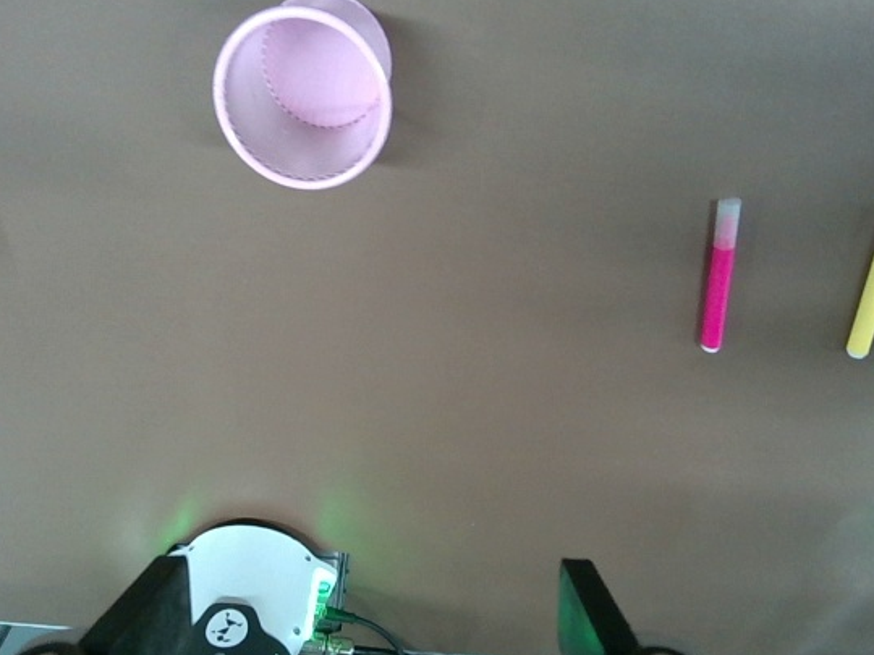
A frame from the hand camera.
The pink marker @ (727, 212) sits 41 cm from the gripper's fingertips.
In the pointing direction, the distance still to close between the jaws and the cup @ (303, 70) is 25 cm.
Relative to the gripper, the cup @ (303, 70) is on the left.
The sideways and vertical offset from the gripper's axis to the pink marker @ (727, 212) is 24 cm right and 14 cm up.
